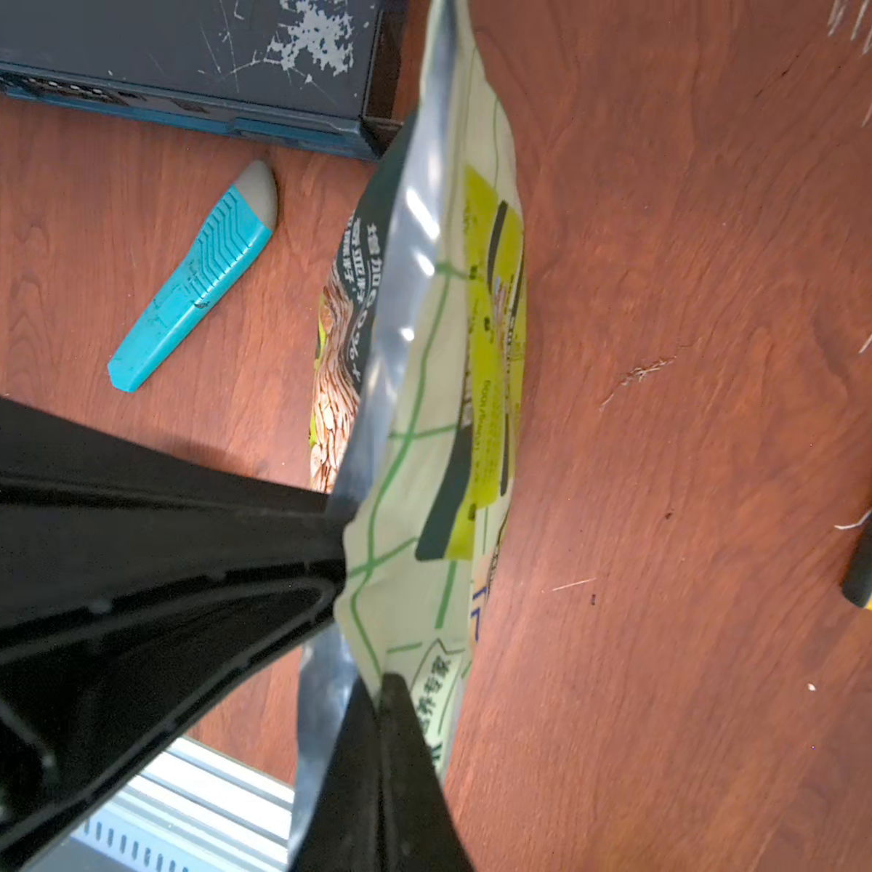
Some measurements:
Operator: how far is the teal handle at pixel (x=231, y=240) away from the gripper tips
Robot: ~0.25 m.
